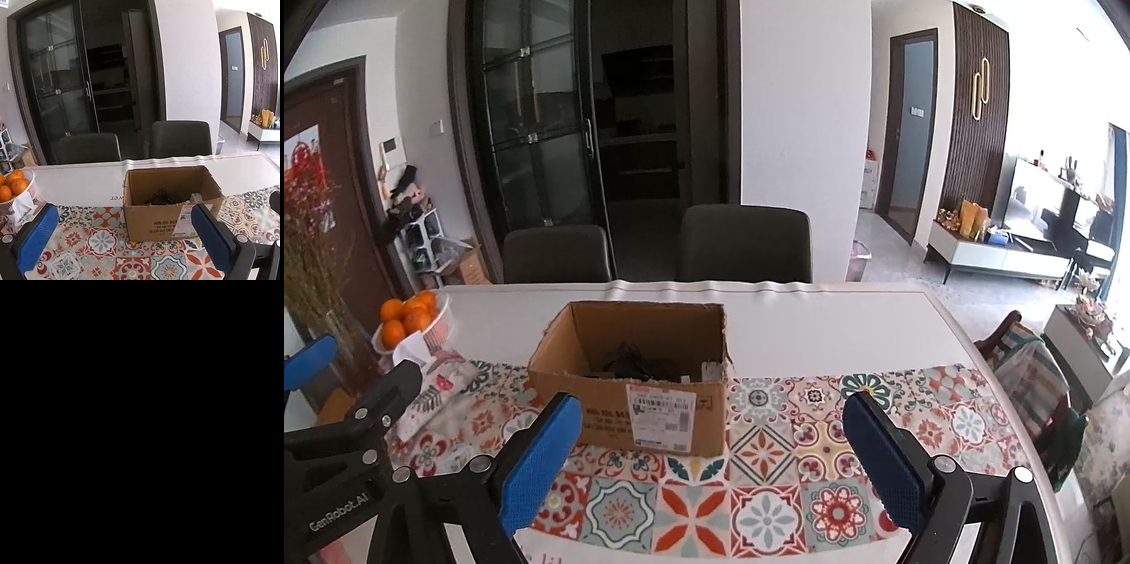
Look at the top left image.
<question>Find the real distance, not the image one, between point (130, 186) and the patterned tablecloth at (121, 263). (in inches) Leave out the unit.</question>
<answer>9</answer>
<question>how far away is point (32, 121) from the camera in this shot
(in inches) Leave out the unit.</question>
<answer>63</answer>
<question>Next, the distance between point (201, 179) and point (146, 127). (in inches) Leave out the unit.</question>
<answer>55</answer>
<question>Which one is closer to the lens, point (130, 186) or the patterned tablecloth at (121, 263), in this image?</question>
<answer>patterned tablecloth at (121, 263)</answer>
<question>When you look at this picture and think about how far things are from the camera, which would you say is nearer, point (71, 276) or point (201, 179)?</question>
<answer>point (71, 276)</answer>
